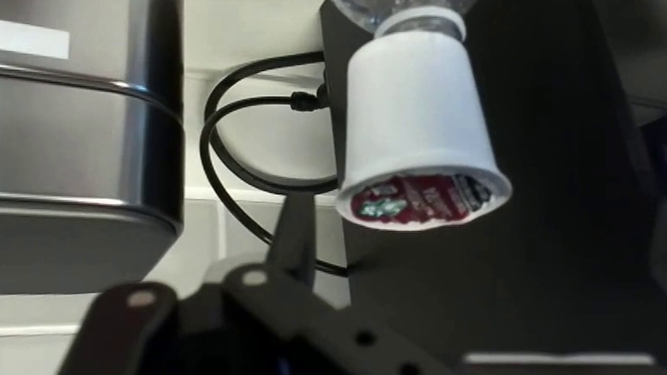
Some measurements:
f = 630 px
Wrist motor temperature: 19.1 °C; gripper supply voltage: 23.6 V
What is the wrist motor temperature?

19.1 °C

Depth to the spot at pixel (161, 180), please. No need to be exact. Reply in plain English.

Somewhere near 242 mm.

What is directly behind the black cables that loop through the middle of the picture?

A light tiled wall

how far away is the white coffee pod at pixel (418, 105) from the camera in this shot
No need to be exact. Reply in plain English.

It's about 168 mm away.

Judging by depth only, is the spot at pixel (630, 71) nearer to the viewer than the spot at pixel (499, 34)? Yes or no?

Yes.

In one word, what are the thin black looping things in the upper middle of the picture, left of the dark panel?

Cables

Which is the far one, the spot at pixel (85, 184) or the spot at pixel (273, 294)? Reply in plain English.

The spot at pixel (85, 184) is the farther one.

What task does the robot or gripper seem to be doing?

It seems to be handling a single-serve coffee pod near a dark appliance.

